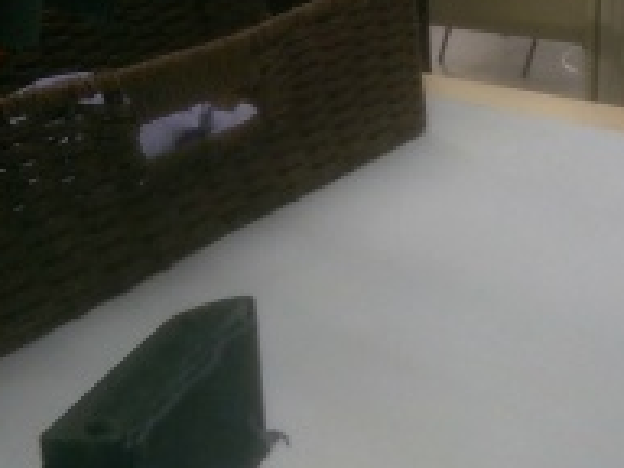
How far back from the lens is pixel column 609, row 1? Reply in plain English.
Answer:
The distance from the camera to pixel column 609, row 1 is 0.931 m.
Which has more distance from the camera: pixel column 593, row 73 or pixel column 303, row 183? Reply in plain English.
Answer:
Comparing pixel column 303, row 183 with pixel column 593, row 73, the object at greater depth is pixel column 593, row 73.
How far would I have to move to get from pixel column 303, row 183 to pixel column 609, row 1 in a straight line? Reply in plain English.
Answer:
As the crow flies, pixel column 303, row 183 to pixel column 609, row 1 is 0.675 m.
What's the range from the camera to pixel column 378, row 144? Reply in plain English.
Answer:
Looking through the camera, pixel column 378, row 144 is about 0.510 m away.
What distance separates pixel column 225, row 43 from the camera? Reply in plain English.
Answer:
The depth of pixel column 225, row 43 is 0.416 m.
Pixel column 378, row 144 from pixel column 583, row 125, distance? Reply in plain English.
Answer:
The 3D distance between pixel column 378, row 144 and pixel column 583, row 125 comes to 0.158 m.
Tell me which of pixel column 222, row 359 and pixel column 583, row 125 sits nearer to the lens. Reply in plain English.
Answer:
Of pixel column 583, row 125 and pixel column 222, row 359, the one nearer the lens is pixel column 222, row 359.
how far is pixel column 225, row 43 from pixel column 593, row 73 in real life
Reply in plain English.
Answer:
The direct distance between pixel column 593, row 73 and pixel column 225, row 43 works out to 0.724 m.
